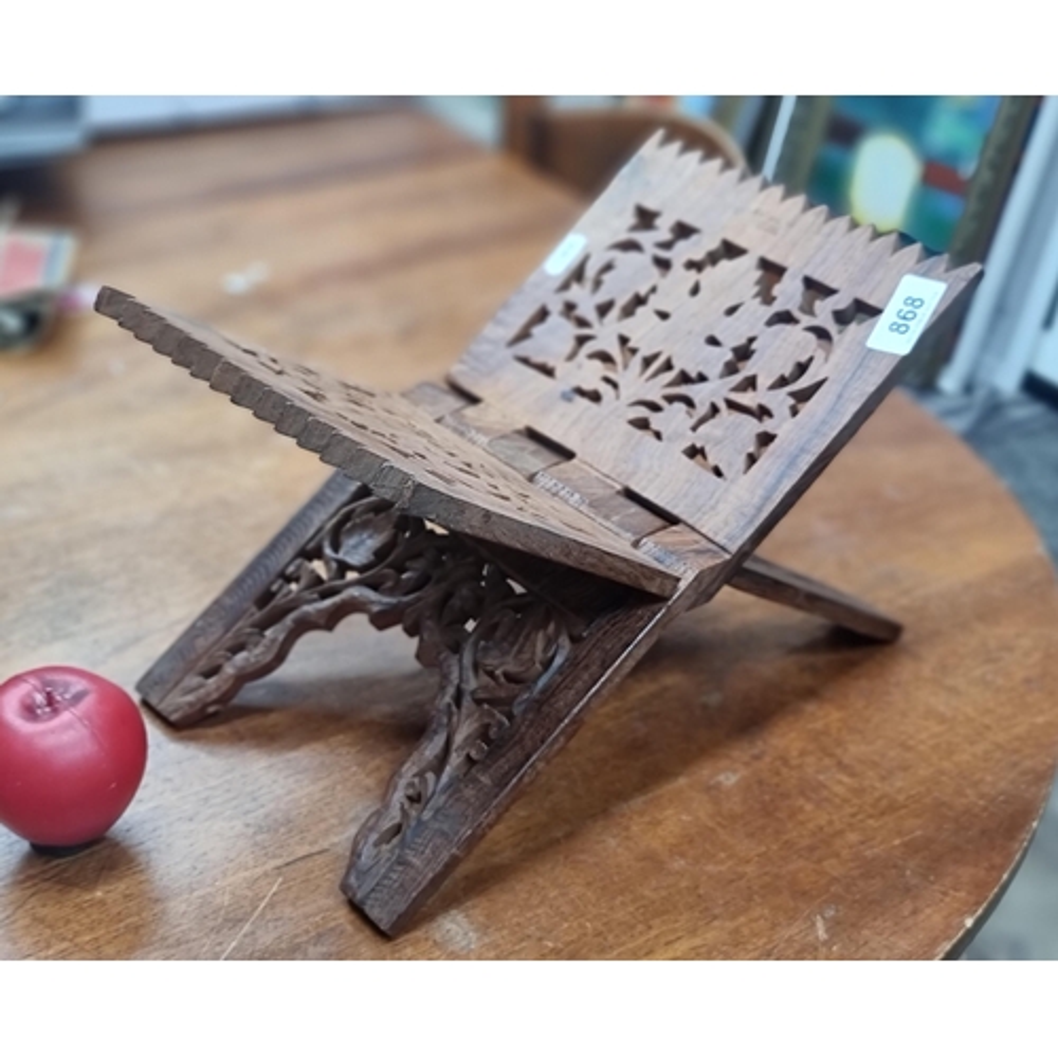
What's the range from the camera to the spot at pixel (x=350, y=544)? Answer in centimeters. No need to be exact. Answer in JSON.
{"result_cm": 90}
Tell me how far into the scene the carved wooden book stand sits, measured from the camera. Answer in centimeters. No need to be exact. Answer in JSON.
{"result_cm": 90}
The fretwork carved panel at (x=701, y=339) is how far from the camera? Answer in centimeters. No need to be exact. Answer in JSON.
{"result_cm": 93}
